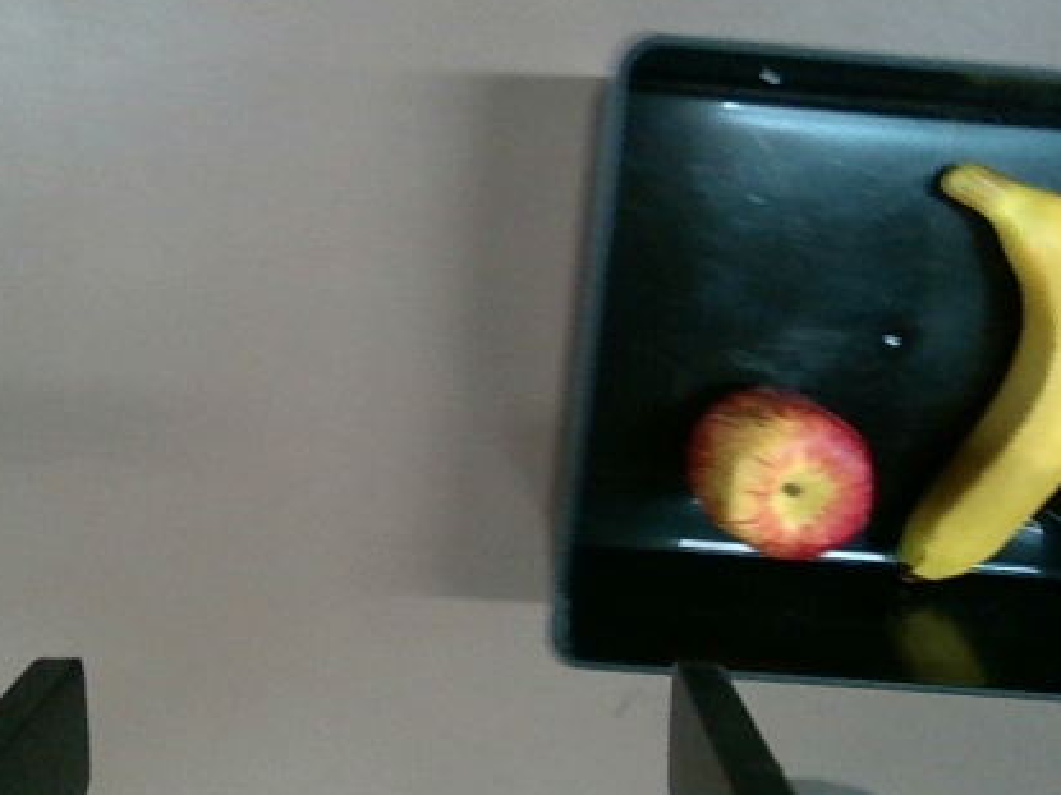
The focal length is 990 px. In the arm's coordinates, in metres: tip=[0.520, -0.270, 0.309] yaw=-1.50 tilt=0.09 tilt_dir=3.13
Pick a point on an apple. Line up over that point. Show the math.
Apple: at (781, 471)
Spot straight below the gripper: (423, 355)
Offset right in the image: about 0.149 m
Offset up in the image: about -0.039 m
Image right, in the arm's axes = (cos(yaw), sin(yaw)) = (cos(-1.50), sin(-1.50)) = (0.071, -0.997)
Image up, in the arm's axes = (-sin(yaw), cos(yaw)) = (0.997, 0.071)
Move = offset right * image right + offset up * image up = 0.149 * (0.071, -0.997) + (-0.039) * (0.997, 0.071) = (-0.028, -0.151) m
Target = tip + move = (0.520, -0.270) + (-0.028, -0.151) = (0.492, -0.421) m
Length of the move = sqrt((-0.028)^2 + (-0.151)^2) = 0.154 m
Lined up before moving (within 0.02 m)? 0.154 >= 0.02, so no
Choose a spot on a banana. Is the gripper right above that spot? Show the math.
Banana: at (1036, 430)
Spot straight below the gripper: (423, 355)
Offset right in the image: about 0.271 m
Offset up in the image: about -0.030 m
Image right, in the arm's axes = (cos(yaw), sin(yaw)) = (cos(-1.50), sin(-1.50)) = (0.071, -0.997)
Image up, in the arm's axes = (-sin(yaw), cos(yaw)) = (0.997, 0.071)
Move = offset right * image right + offset up * image up = 0.271 * (0.071, -0.997) + (-0.030) * (0.997, 0.071) = (-0.011, -0.272) m
Target = tip + move = (0.520, -0.270) + (-0.011, -0.272) = (0.509, -0.542) m
Length of the move = sqrt((-0.011)^2 + (-0.272)^2) = 0.272 m
Lined up (within 0.02 m)? 0.272 >= 0.02, so no
